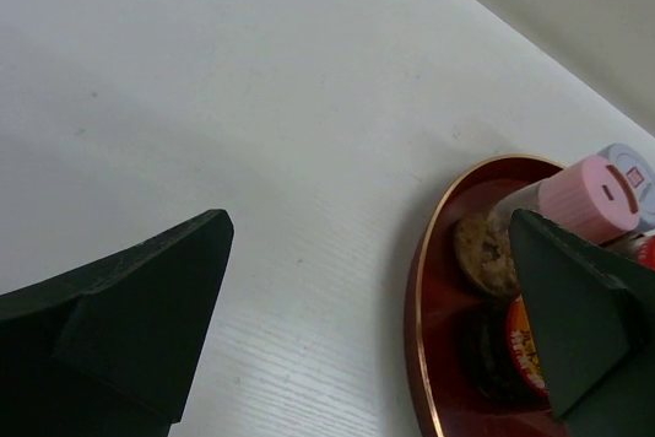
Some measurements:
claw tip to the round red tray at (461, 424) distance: 18.3 cm
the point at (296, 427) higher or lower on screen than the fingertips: lower
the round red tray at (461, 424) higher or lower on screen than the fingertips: lower
